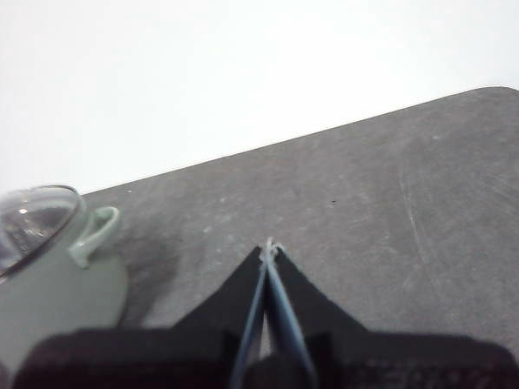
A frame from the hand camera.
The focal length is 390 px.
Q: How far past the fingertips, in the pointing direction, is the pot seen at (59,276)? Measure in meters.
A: 0.190 m from the fingertips.
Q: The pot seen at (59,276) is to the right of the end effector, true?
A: No
